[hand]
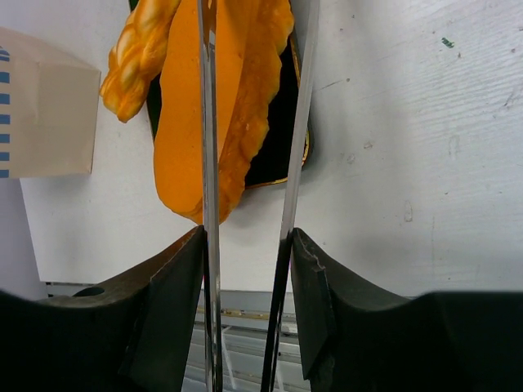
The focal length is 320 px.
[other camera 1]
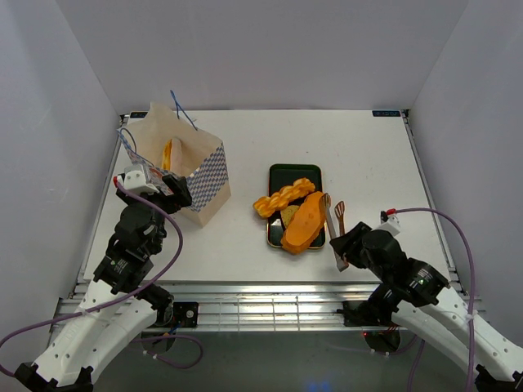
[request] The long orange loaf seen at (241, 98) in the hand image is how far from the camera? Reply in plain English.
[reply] Depth: 20.7 cm.
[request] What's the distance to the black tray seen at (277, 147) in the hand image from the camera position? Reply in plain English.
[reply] Depth: 24.6 cm.
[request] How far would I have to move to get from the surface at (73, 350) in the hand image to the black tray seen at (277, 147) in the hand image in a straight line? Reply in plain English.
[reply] The distance is about 21.0 cm.
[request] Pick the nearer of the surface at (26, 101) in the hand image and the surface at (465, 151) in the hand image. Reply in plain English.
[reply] The surface at (465, 151) in the hand image is closer to the camera.
